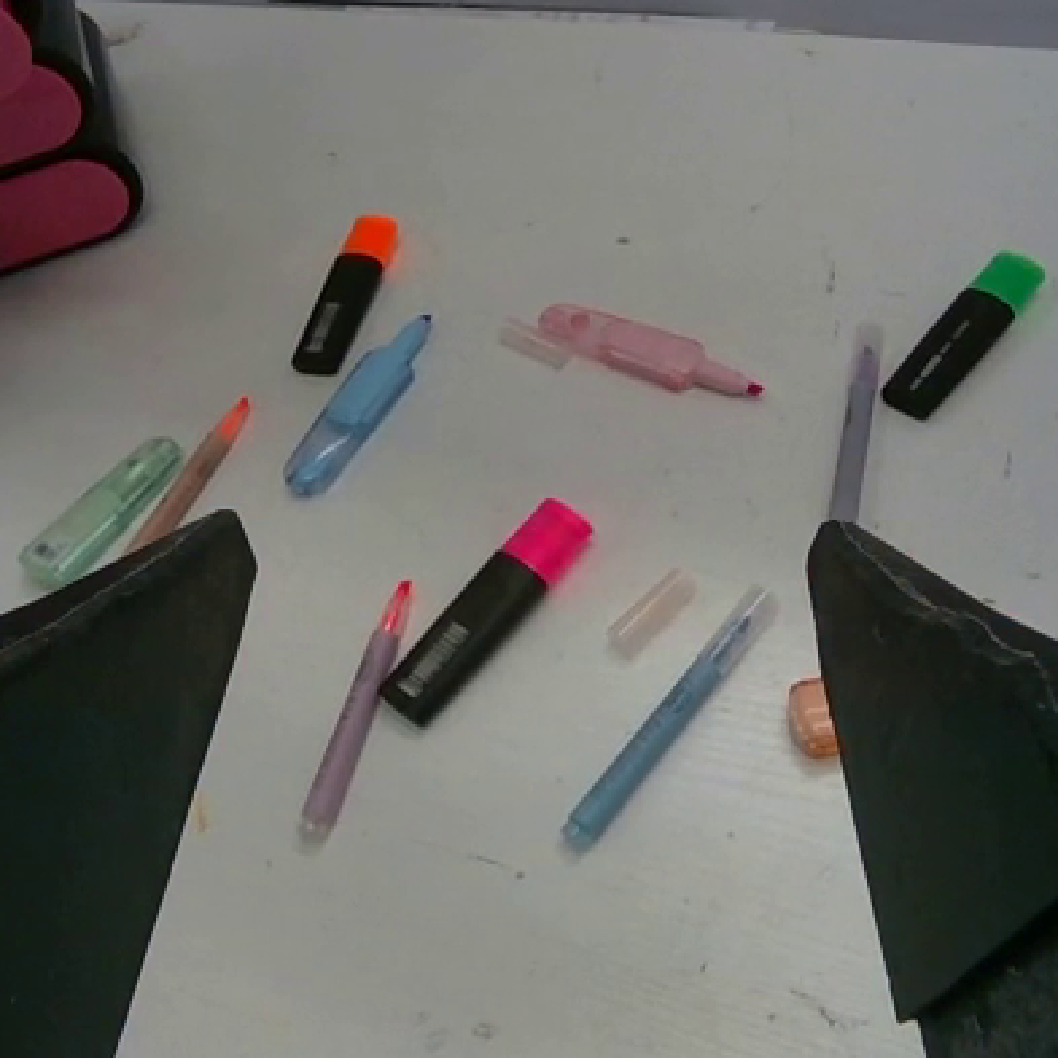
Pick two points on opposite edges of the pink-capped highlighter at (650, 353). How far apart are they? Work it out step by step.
True size ≈ 11.7 cm
Opposite edges: (542, 317), (762, 391)
Apparent size = √((762 - 542)² + (391 - 317)²) = 232 px
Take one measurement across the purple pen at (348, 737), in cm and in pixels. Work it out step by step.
True size ≈ 10.5 cm
Opposite edges: (309, 839), (409, 583)
Apparent size = √((409 - 309)² + (839 - 583)²) = 275 px
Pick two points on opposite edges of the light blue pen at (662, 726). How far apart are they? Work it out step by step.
True size ≈ 12.2 cm
Opposite edges: (569, 844), (769, 594)
Apparent size = √((769 - 569)² + (844 - 594)²) = 320 px
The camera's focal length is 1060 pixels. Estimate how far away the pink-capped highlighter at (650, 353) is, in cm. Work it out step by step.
Depth = focal length · true size / apparent size = 1060 · 11.7 / 232 = 53.5 cm
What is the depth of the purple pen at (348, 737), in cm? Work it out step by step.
Depth = focal length · true size / apparent size = 1060 · 10.5 / 275 = 40.5 cm
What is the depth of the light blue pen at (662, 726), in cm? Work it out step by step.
Depth = focal length · true size / apparent size = 1060 · 12.2 / 320 = 40.4 cm
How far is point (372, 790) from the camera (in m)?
0.38
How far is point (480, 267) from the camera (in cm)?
56.5
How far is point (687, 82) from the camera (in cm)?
65.6
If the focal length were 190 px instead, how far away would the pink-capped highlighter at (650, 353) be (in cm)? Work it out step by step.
Depth = focal length · true size / apparent size = 190 · 11.7 / 232 = 9.6 cm
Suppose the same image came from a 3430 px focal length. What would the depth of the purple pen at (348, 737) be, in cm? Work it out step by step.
Depth = focal length · true size / apparent size = 3430 · 10.5 / 275 = 131.0 cm
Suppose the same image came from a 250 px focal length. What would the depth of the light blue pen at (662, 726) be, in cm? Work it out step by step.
Depth = focal length · true size / apparent size = 250 · 12.2 / 320 = 9.5 cm
